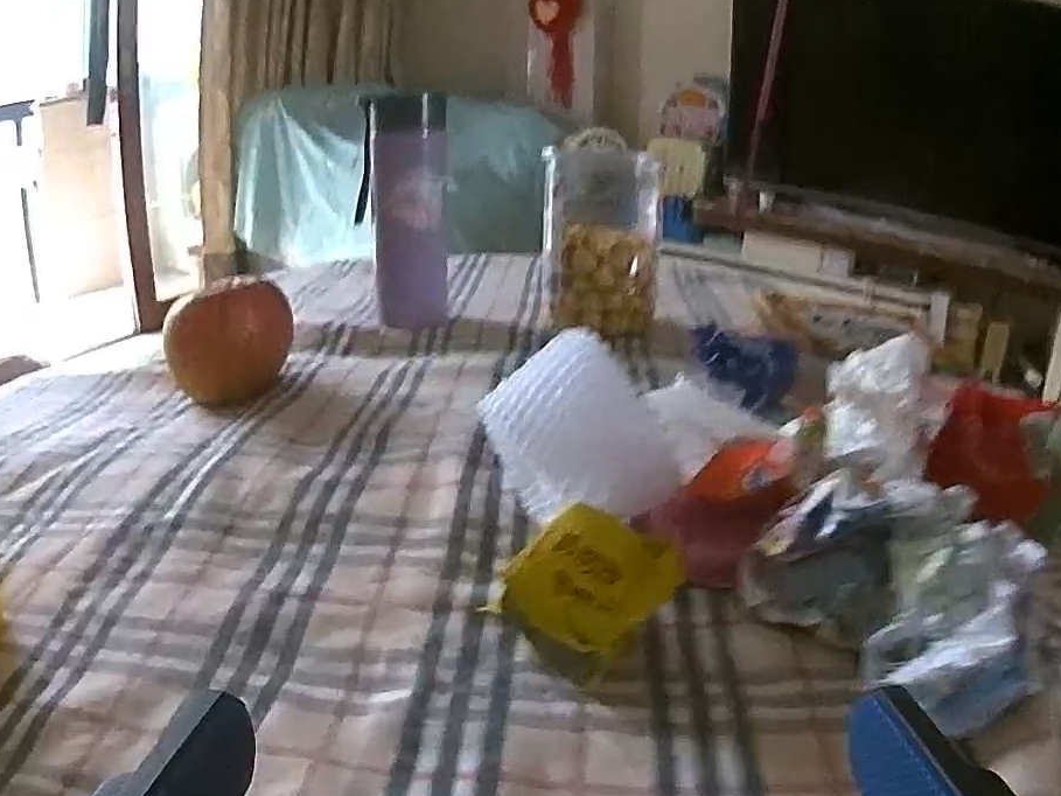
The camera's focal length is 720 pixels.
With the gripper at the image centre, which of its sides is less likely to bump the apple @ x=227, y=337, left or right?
Right
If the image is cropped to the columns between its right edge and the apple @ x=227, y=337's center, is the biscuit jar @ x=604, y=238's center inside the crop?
Yes
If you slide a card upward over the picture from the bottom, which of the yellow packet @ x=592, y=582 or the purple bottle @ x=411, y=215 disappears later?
The purple bottle
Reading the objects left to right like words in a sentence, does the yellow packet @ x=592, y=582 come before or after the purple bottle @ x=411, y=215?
After
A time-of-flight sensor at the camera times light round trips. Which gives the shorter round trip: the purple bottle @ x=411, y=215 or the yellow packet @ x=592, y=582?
The yellow packet
